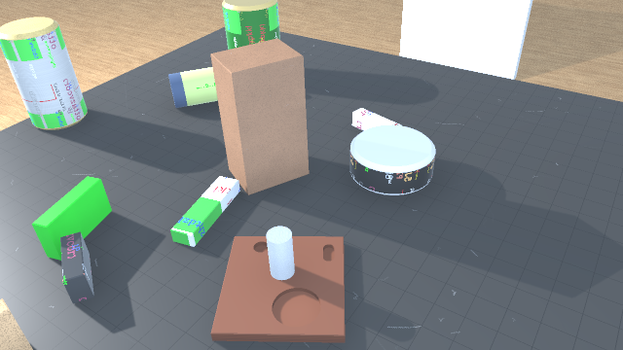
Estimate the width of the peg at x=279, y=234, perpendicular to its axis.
2.0 cm
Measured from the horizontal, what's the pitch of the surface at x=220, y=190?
1°
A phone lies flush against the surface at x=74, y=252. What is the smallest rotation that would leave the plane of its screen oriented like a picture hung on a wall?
90°
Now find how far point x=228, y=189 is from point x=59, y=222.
14.8 cm
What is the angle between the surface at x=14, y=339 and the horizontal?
90°
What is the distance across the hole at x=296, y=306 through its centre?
3.7 cm
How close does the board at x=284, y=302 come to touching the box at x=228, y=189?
3.2 cm
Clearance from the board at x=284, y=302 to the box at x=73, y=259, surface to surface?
10.3 cm
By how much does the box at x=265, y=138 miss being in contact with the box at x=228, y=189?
0.4 cm
